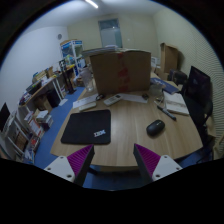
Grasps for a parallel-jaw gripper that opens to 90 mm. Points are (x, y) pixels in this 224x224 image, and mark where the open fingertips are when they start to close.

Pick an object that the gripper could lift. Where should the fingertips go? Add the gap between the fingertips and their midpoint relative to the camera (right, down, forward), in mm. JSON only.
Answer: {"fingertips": [[149, 123], [161, 133]], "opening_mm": 76, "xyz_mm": [199, 76, 360]}

